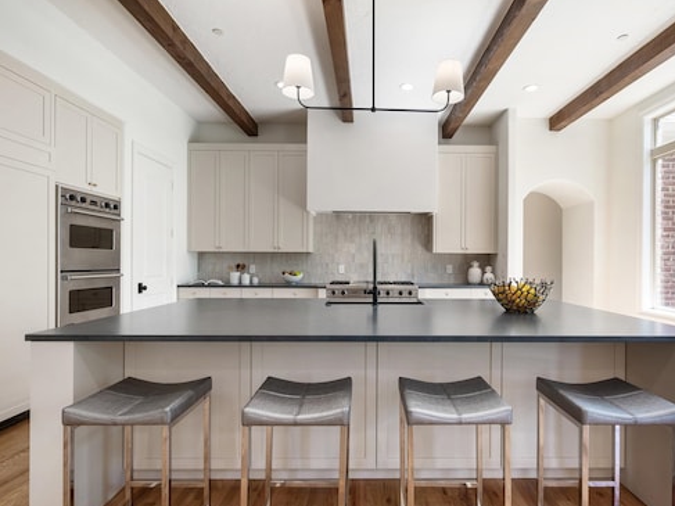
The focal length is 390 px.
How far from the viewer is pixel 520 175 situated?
14.6 ft

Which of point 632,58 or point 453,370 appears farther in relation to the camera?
point 632,58

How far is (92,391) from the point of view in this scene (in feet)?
5.70

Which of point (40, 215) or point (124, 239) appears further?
point (124, 239)

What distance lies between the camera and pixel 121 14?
2.81 metres

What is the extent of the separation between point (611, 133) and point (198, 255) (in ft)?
17.1

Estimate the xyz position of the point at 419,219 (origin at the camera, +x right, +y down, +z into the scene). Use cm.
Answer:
(105, -42, 492)

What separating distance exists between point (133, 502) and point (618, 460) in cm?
223

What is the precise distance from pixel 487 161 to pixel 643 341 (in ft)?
11.5

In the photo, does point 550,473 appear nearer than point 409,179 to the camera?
Yes

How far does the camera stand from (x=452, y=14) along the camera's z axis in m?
2.63

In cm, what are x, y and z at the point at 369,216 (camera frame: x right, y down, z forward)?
(42, -46, 496)

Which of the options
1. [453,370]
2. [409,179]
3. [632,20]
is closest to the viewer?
[453,370]

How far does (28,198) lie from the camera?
2.72 m

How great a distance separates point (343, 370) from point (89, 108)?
2.87 metres

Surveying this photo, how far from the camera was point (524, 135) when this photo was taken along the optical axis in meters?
4.48

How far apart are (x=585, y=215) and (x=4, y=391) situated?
570 cm

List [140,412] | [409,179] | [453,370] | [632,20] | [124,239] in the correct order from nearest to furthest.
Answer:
[140,412], [453,370], [632,20], [124,239], [409,179]

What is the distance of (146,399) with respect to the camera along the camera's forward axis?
5.06ft

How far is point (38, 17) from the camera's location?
274 cm

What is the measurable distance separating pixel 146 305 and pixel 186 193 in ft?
4.78

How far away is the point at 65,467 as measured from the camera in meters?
1.46

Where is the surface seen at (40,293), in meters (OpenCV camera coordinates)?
(-1.99, 0.27, 2.81)
